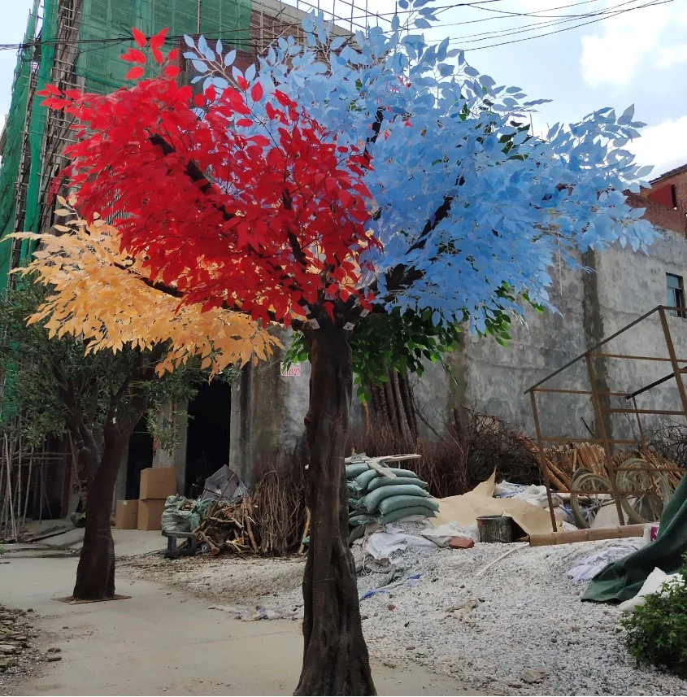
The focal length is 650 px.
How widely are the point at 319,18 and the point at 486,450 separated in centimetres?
1165

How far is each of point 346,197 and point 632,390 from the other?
1807cm

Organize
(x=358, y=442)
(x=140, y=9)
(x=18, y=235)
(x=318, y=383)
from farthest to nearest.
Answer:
(x=140, y=9), (x=358, y=442), (x=18, y=235), (x=318, y=383)

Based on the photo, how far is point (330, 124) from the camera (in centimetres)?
379

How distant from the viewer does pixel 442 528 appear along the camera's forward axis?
8.84 m

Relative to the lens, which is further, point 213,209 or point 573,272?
point 573,272

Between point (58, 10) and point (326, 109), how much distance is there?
17.5m

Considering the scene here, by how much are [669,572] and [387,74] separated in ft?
14.8

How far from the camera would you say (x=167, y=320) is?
16.5 ft

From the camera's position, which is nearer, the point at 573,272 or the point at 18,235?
the point at 18,235

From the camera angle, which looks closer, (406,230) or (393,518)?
(406,230)

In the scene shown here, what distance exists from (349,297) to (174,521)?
9087mm

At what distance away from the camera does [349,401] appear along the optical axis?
14.4 ft

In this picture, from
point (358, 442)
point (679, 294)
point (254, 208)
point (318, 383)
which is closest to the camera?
point (254, 208)

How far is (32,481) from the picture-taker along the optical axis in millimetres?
19312

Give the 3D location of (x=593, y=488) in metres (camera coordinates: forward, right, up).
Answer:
(10.80, 4.15, -2.32)

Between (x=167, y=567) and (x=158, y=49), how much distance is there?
8.90 m

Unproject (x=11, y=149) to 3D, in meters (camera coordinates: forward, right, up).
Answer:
(19.55, -9.98, 5.99)

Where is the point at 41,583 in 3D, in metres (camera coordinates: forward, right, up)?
(9.53, -4.44, -3.45)

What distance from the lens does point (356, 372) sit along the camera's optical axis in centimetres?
542

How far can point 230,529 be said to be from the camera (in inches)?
466

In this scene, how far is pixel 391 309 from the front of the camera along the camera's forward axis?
14.9ft

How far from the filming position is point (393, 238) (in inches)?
159
